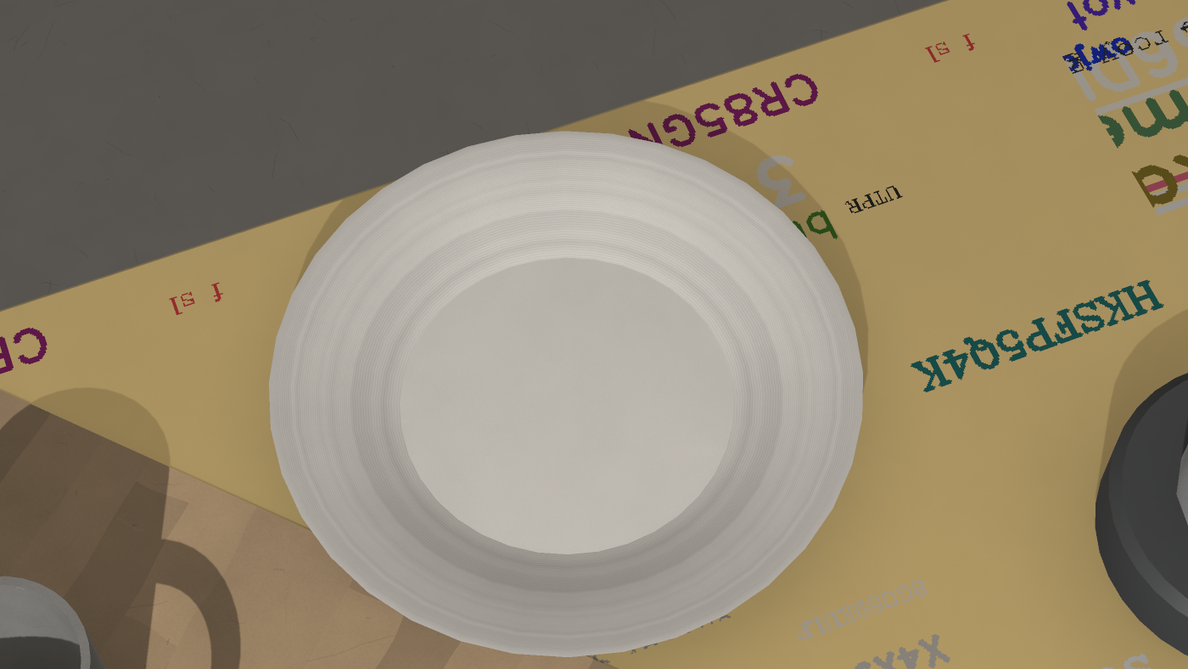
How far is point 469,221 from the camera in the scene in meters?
0.907

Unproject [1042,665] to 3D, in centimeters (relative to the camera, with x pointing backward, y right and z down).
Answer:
(-82.8, 15.9, 11.7)

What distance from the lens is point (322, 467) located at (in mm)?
850

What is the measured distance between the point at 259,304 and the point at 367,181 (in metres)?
1.046

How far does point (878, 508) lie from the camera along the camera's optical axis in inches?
33.81

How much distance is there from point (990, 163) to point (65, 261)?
3.735ft

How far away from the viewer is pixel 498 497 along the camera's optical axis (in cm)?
85.8

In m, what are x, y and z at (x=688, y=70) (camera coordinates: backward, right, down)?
(-1.993, 0.081, -0.225)

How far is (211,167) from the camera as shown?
194.9 cm

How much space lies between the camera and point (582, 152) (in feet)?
2.993

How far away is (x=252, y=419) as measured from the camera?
2.883ft

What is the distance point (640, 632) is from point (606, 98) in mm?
1206

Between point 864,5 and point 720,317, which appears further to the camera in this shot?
point 864,5

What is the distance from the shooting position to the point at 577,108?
77.76 inches

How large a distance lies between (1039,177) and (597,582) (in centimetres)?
25.0

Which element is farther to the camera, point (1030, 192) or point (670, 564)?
point (1030, 192)

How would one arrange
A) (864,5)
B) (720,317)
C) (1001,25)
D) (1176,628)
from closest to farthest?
(1176,628) < (720,317) < (1001,25) < (864,5)

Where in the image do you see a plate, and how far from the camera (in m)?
[566, 394], 0.878 m
